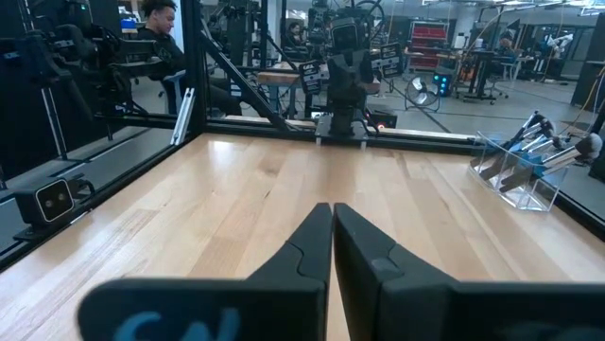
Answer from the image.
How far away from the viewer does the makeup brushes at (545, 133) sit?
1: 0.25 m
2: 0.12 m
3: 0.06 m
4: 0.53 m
4: 0.53 m
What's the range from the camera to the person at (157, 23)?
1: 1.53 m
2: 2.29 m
2: 2.29 m
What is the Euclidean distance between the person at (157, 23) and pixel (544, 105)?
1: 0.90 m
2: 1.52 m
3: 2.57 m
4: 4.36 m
4: 4.36 m
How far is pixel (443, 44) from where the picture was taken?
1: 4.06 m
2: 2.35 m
1: 4.06 m
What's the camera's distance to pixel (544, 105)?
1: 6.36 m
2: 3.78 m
2: 3.78 m
